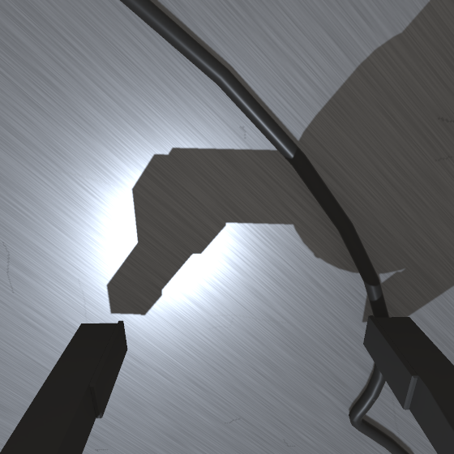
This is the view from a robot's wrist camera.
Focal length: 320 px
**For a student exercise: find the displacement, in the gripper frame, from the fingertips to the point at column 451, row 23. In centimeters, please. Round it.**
right 6, up 10, forward 1

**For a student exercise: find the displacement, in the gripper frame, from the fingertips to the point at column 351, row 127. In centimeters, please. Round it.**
right 3, up 7, forward 1

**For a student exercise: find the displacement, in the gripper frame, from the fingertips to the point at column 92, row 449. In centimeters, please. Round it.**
left 8, down 8, forward 1

